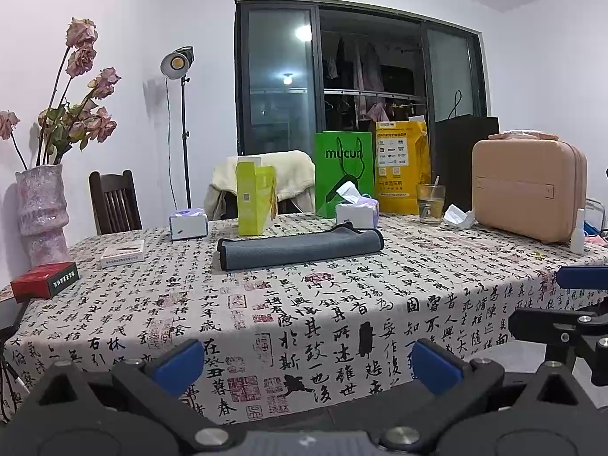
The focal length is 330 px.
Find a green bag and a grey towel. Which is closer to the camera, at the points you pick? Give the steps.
Green bag: at (344, 171), depth ≈ 97.7 cm
Grey towel: at (300, 248), depth ≈ 55.5 cm
Depths: 55.5 < 97.7
Closer: grey towel
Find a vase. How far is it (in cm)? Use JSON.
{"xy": [42, 215], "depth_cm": 53.1}
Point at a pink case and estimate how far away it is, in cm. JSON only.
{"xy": [529, 189], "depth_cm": 60.9}
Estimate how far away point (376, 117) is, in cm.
311.3
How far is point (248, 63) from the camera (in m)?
2.131
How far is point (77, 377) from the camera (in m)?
0.070
